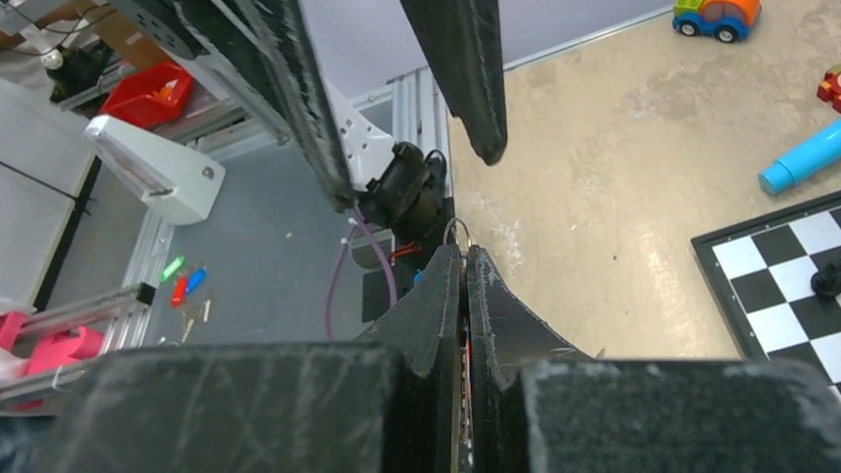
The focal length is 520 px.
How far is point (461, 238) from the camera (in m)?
0.646
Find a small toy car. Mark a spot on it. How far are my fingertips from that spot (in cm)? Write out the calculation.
Where the fingertips would meet: at (462, 285), depth ≈ 14.8 cm
Small toy car: at (717, 13), depth ≈ 63.4 cm
Forward = object depth - fingertip depth = 63.4 - 14.8 = 48.6 cm
Right of the fingertips ≈ 30.8 cm
Down from the fingertips ≈ -24.9 cm
Straight-line distance = √(forward² + right² + down²) = √(48.6² + 30.8² + (-24.9)²) = 62.7 cm
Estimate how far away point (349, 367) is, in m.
0.035
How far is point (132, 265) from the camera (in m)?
0.856
